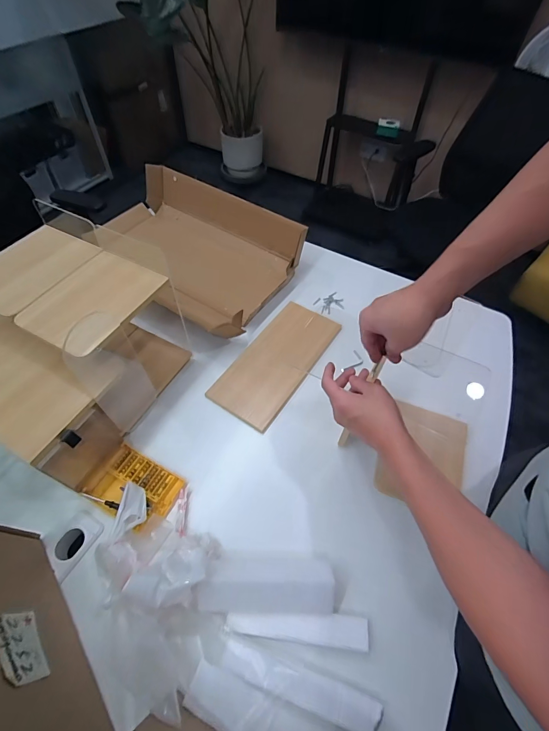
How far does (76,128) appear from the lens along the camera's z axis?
2.15 meters

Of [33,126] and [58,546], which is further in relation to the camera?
[33,126]

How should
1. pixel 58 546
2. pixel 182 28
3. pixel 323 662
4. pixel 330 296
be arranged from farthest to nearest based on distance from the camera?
pixel 182 28 → pixel 330 296 → pixel 58 546 → pixel 323 662

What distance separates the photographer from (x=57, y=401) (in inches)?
21.01

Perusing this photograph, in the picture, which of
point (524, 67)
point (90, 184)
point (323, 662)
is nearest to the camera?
point (323, 662)

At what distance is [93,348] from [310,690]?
22.39 inches

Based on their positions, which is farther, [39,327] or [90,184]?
[90,184]

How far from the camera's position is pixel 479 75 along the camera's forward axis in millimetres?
1545

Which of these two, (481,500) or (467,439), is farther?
(467,439)

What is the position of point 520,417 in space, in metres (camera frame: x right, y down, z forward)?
(1.059, 0.224, 1.459)

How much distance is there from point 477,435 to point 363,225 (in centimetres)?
203.6

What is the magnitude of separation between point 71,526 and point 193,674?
303 millimetres

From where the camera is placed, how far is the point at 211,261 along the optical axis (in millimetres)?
1025

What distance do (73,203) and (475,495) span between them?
1.71 m

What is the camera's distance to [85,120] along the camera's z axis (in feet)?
7.10

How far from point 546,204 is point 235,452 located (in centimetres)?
59.5

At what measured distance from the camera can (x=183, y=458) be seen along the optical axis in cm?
66.9

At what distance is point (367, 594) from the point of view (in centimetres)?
55.7

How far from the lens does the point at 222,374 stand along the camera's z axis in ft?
2.51

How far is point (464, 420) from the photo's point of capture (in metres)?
0.71

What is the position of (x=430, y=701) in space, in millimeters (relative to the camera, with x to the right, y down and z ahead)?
(223, 481, 484)

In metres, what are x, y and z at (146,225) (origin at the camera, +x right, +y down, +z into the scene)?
(-0.401, -0.440, 1.064)

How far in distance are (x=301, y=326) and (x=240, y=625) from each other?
1.969ft
